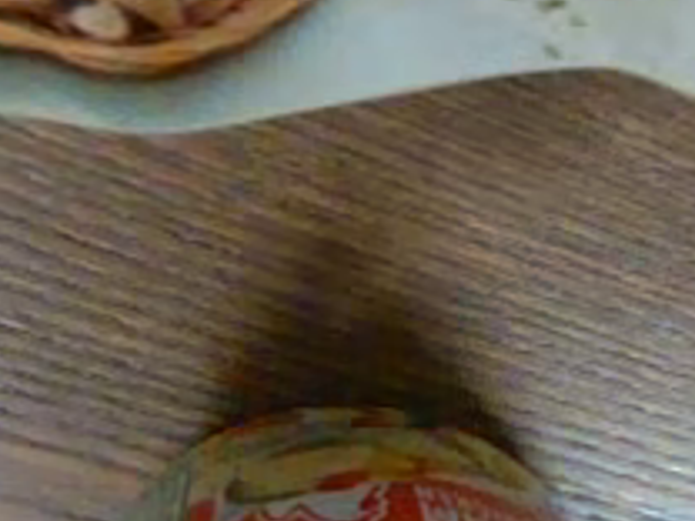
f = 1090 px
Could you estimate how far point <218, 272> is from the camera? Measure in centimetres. 13.3 centimetres
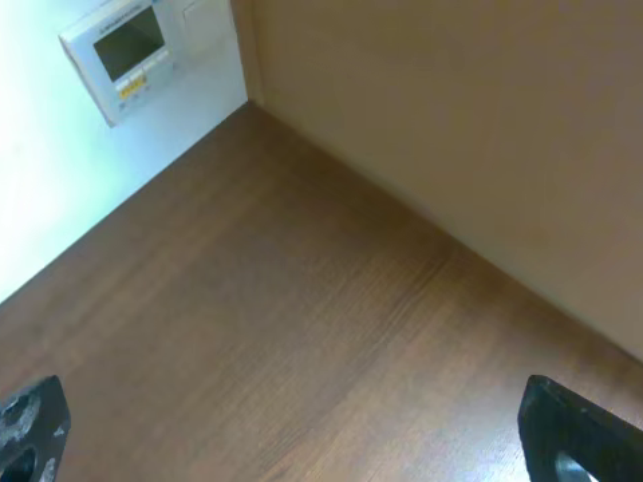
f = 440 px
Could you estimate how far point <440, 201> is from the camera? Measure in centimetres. 59.5 centimetres
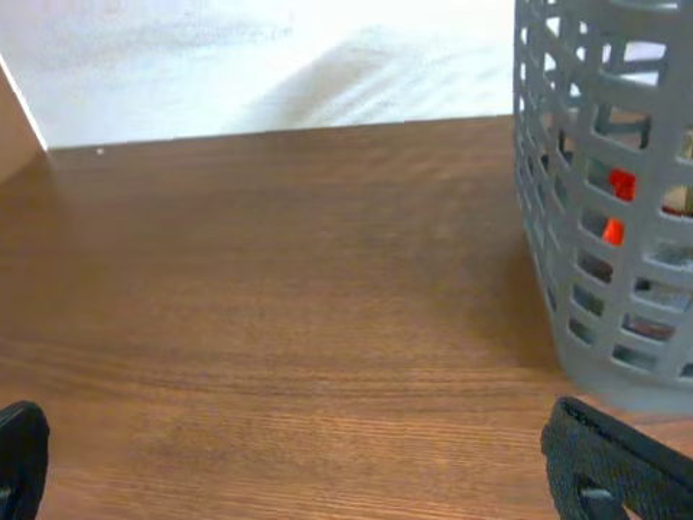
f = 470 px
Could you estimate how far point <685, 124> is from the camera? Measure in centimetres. 15.3 centimetres
